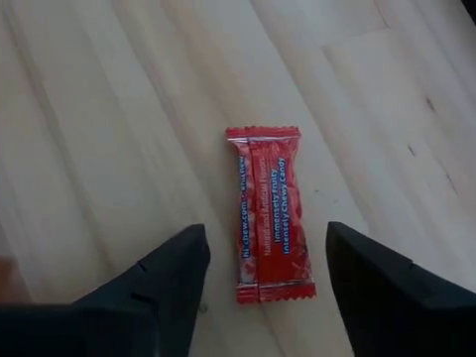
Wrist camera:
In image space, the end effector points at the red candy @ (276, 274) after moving down.
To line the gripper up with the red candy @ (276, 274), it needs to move 6 mm right.
